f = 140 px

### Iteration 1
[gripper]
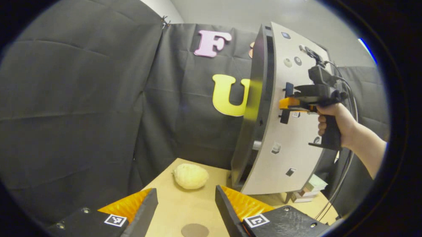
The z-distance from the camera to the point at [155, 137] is 1.048 m.
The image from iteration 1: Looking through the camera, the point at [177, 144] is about 1.048 m away.

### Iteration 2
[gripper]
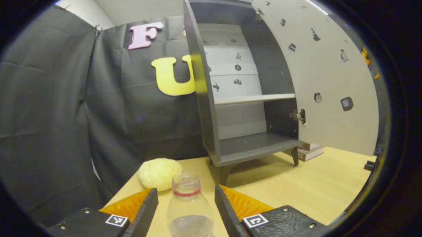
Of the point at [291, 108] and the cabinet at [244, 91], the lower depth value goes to the point at [291, 108].
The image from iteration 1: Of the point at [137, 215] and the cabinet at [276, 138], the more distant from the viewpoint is the cabinet at [276, 138].

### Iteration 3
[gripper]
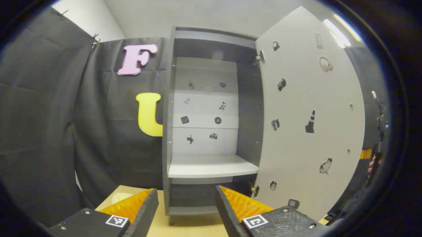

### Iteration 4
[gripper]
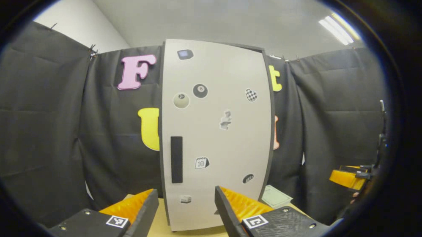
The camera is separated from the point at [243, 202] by 0.107 m.
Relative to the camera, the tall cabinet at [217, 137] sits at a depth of 0.471 m.
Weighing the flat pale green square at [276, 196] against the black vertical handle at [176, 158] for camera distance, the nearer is the black vertical handle.
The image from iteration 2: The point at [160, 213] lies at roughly 0.304 m from the camera.
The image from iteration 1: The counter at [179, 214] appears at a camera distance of 0.422 m.
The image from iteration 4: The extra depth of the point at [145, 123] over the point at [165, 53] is 0.381 m.
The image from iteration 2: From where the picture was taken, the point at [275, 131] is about 0.682 m away.
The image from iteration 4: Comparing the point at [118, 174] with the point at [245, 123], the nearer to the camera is the point at [245, 123].
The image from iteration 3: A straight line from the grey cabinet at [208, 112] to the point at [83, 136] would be 0.911 m long.
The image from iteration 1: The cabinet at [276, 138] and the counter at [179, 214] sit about 0.519 m from each other.
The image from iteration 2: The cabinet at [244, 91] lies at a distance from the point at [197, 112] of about 0.320 m.
